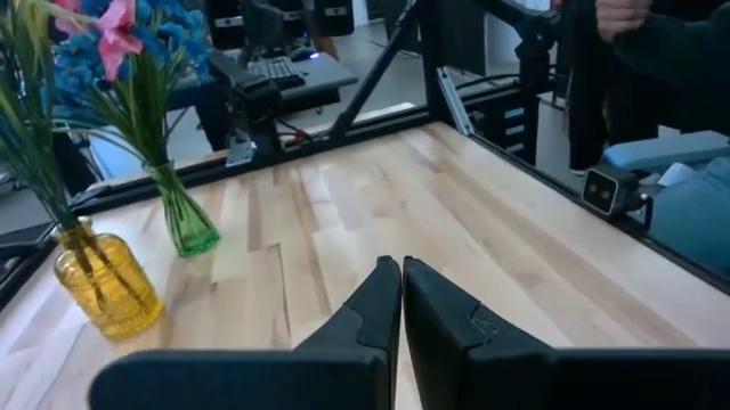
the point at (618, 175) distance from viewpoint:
391 mm
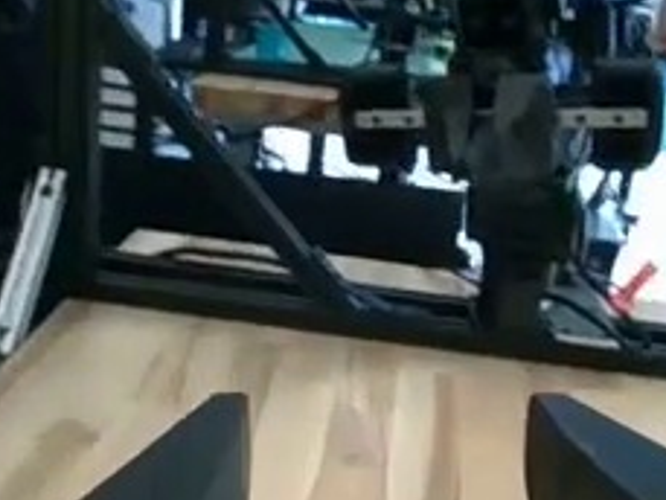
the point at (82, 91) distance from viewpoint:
708 mm
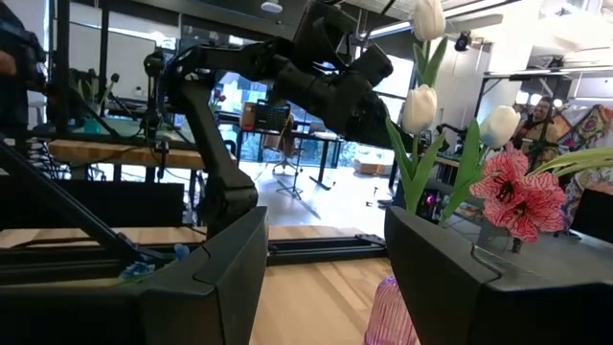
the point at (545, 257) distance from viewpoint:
3265 mm
